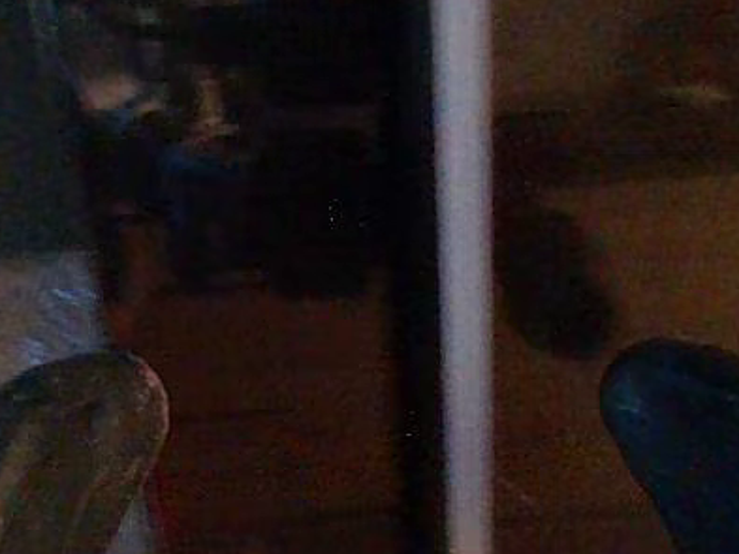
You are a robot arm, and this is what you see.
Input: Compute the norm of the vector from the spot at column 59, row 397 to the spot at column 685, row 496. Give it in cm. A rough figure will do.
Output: 7 centimetres
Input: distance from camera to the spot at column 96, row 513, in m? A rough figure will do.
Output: It's about 0.08 metres away.
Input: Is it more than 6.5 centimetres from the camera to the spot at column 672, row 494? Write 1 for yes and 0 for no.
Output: 1
